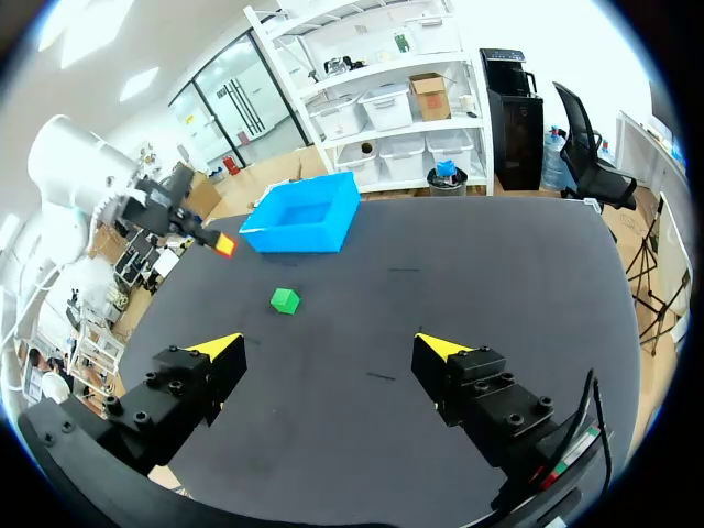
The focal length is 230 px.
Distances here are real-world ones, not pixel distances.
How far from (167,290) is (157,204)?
1.649 ft

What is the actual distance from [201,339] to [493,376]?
19.32 inches

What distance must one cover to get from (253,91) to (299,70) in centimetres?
106.9

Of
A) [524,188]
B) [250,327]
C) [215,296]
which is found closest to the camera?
[250,327]

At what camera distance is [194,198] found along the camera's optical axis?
290.4cm

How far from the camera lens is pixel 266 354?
0.325 metres

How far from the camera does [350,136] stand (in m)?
1.347

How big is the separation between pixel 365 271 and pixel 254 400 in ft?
0.868

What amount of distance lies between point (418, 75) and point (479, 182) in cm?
82.7

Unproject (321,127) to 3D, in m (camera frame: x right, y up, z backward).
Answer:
(-0.113, 0.845, -1.341)

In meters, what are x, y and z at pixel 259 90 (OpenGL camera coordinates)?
(-1.267, 2.635, -2.828)

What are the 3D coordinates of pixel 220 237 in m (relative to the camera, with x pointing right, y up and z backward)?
(-0.178, 0.030, -0.316)

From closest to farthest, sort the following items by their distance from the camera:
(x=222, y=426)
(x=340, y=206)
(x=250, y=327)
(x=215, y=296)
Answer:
(x=222, y=426), (x=250, y=327), (x=340, y=206), (x=215, y=296)

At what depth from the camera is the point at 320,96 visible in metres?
1.662

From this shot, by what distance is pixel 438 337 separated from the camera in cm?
25.1

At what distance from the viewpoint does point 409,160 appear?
1.365 meters

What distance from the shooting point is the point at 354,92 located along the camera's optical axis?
4.680 ft

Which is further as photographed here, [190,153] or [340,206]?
[190,153]

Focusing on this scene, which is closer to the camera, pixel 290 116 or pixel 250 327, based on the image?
pixel 250 327

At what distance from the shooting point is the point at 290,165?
2.932 meters

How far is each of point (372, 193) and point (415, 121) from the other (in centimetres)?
67.4

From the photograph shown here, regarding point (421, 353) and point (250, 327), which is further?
point (250, 327)

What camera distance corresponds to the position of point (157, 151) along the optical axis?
3238 mm
